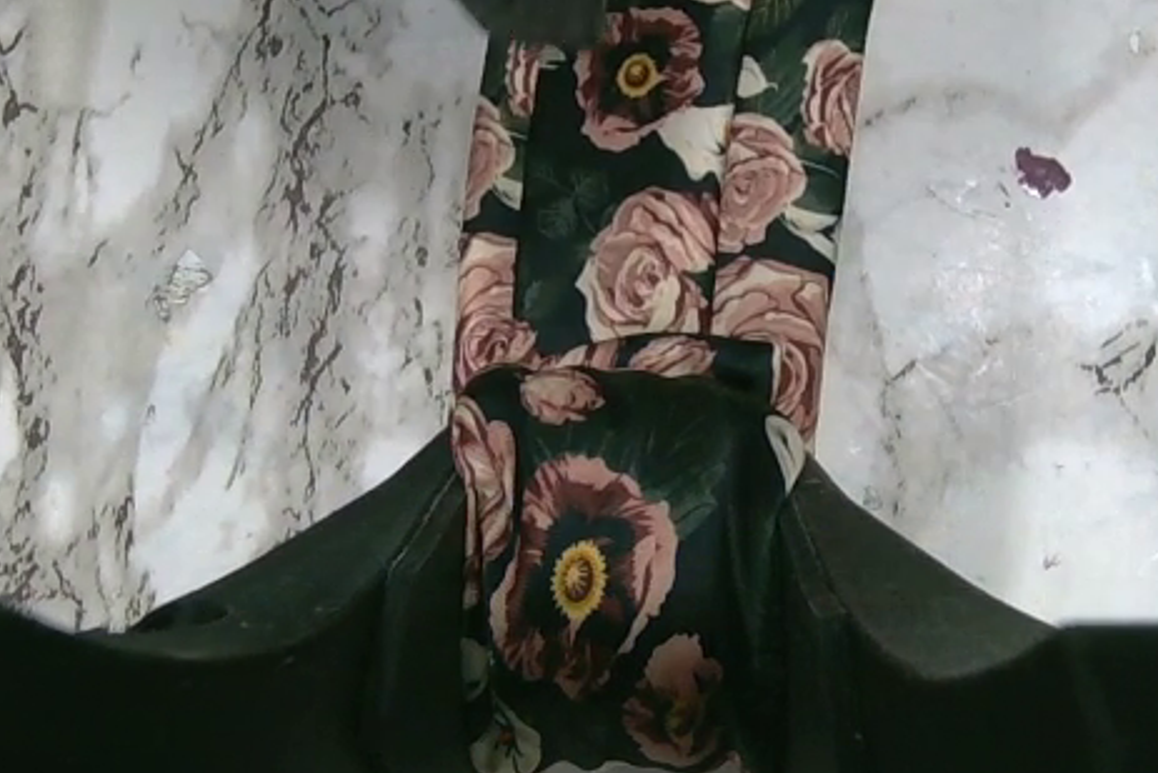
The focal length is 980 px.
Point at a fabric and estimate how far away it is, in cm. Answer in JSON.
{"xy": [656, 186], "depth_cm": 15.2}
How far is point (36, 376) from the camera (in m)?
0.16
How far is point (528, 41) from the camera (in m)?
0.10
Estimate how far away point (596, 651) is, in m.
0.10
